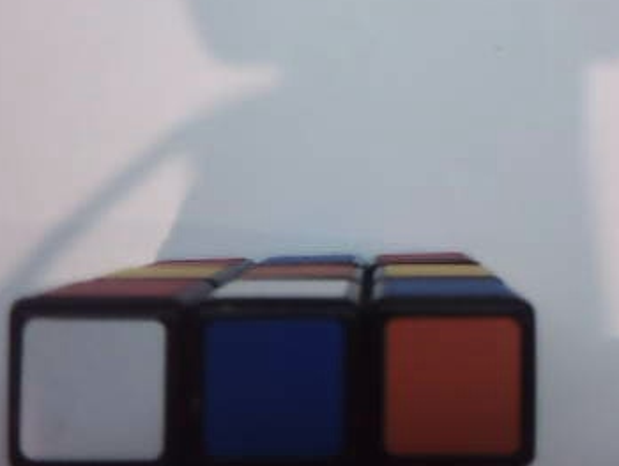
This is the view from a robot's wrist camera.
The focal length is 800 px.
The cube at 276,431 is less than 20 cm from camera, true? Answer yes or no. Yes
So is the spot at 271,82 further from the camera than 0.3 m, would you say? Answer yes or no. No
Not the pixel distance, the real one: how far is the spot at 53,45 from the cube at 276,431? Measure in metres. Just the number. 0.089
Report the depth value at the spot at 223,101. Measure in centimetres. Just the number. 14.4
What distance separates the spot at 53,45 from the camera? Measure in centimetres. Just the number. 14.6
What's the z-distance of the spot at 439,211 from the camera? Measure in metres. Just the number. 0.141
